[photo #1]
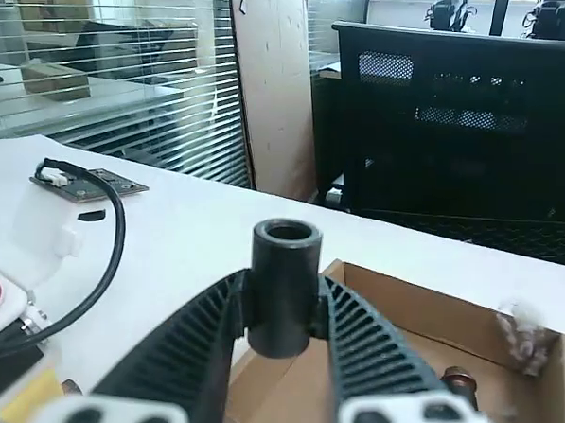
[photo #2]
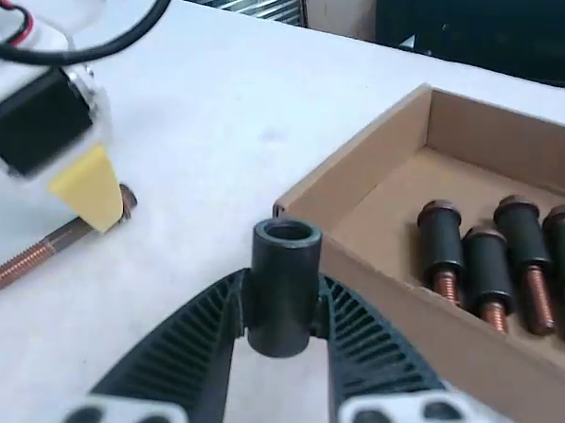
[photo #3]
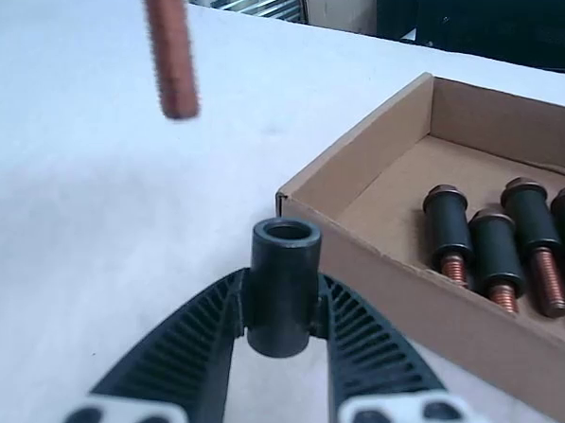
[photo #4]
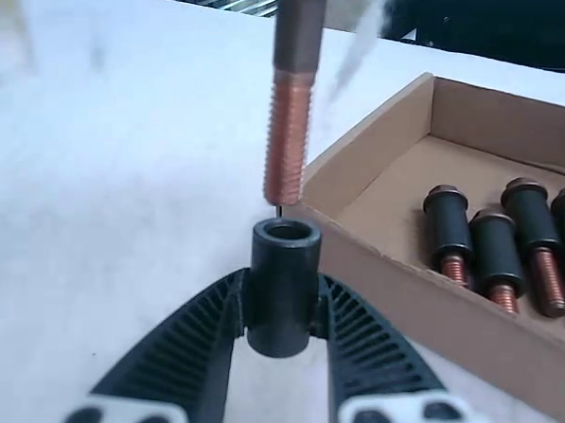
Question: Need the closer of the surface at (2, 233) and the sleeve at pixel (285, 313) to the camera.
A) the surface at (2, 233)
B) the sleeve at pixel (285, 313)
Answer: B

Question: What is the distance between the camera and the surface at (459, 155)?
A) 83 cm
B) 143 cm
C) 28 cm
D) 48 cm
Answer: C

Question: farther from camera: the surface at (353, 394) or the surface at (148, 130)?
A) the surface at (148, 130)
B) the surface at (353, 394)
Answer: A

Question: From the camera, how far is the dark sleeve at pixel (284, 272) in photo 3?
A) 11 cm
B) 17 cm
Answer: A

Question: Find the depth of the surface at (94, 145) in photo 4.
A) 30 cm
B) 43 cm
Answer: A

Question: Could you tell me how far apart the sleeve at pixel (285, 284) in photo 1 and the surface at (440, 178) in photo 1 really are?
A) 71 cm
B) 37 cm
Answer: A

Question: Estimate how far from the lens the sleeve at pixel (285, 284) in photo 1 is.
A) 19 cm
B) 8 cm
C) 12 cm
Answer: C

